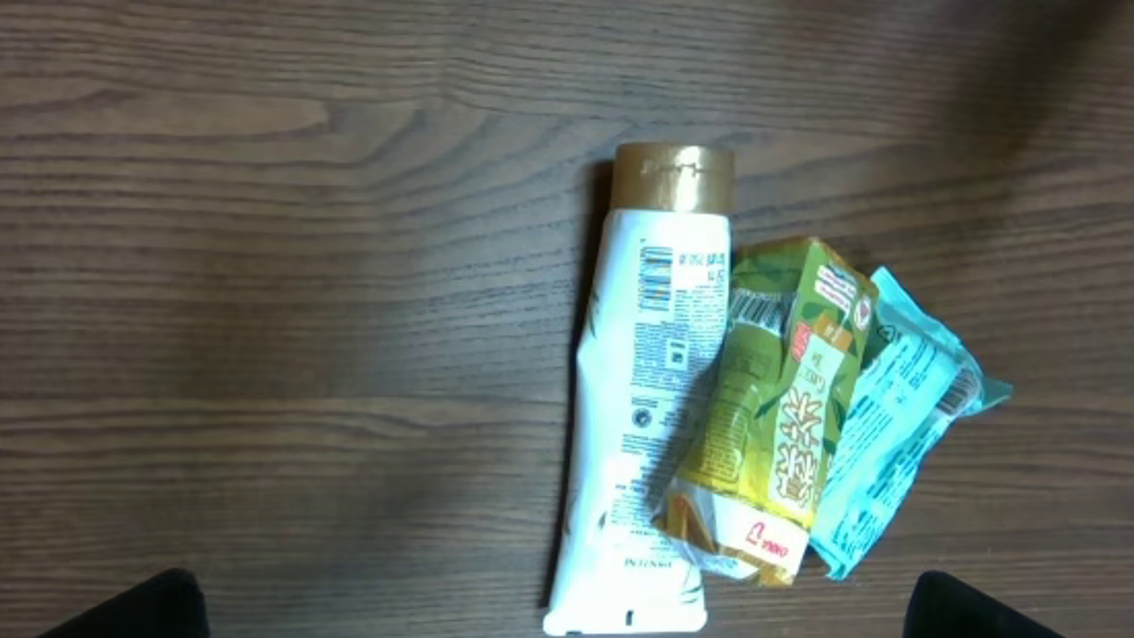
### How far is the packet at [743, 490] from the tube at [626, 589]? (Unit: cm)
Around 8 cm

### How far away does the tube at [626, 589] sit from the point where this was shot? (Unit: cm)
Around 29 cm

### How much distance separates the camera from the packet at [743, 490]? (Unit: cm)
Around 24 cm

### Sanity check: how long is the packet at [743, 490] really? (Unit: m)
Around 0.13 m

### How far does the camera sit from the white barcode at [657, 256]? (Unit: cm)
Around 26 cm

